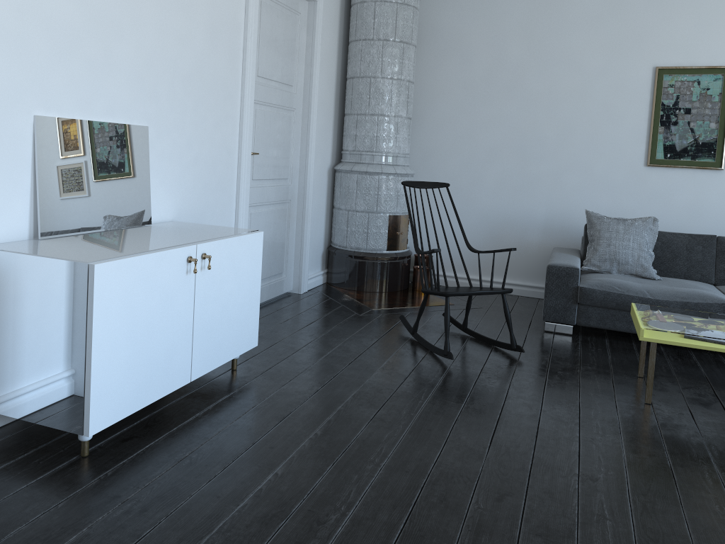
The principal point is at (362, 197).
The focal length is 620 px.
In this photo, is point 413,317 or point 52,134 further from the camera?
point 413,317

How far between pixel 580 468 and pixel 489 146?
139 inches

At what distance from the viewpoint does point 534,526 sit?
6.61 feet

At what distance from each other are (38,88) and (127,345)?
1107mm

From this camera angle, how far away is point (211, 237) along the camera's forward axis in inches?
320

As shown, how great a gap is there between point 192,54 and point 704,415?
325 centimetres

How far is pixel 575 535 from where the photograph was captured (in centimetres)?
198

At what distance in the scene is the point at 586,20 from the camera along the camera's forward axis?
5.28 m

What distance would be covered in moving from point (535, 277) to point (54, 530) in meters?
4.41

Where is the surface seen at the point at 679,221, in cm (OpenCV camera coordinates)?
(260, 19, 511)

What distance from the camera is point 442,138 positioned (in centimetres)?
573

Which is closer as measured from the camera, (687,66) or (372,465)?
(372,465)

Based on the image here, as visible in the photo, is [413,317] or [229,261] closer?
[229,261]

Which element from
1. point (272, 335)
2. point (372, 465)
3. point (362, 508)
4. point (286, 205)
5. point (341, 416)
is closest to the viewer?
point (362, 508)

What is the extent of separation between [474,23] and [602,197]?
1.89 m

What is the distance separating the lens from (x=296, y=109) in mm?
4908

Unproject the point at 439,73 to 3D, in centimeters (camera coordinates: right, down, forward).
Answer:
(70, -114, 571)

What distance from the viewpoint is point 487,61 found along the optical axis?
557 centimetres

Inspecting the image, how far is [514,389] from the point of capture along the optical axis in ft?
10.6

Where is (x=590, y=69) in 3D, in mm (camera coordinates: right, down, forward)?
(1934, -1083, 5281)

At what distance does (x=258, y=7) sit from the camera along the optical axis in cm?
425

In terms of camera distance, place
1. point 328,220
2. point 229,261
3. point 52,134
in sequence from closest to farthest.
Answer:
point 52,134 < point 229,261 < point 328,220

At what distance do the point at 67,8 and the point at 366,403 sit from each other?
7.20 ft
